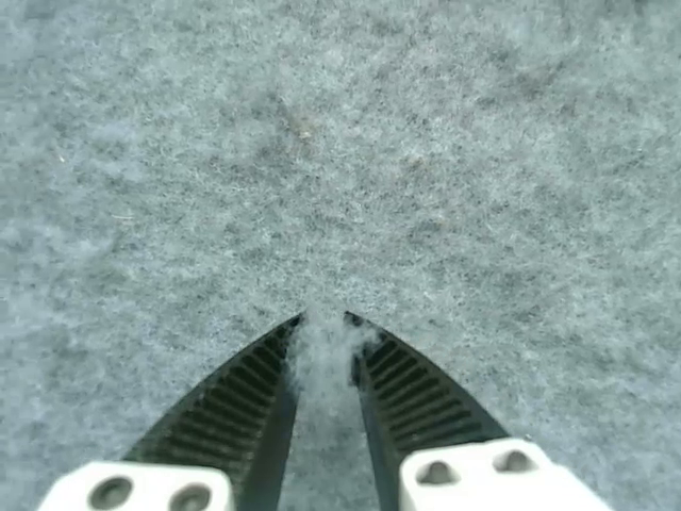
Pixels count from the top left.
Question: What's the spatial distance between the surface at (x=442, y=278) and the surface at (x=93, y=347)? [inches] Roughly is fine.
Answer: Roughly 4 in.

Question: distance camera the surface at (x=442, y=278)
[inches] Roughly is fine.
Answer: 5 in or so.

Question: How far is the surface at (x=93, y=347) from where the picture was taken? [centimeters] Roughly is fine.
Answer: Approximately 14 cm.

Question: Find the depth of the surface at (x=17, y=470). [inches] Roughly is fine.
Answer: I'd estimate 5 in.

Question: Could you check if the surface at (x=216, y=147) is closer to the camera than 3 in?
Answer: No.

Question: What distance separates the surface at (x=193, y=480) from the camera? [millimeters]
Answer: 72 mm.

